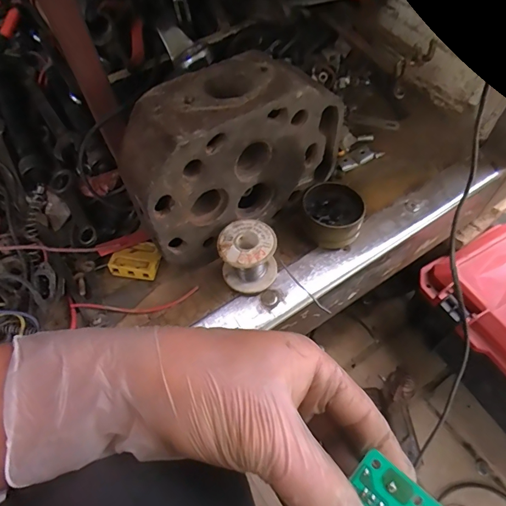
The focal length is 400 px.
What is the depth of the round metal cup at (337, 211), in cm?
42.8
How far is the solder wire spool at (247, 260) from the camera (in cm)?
38.9
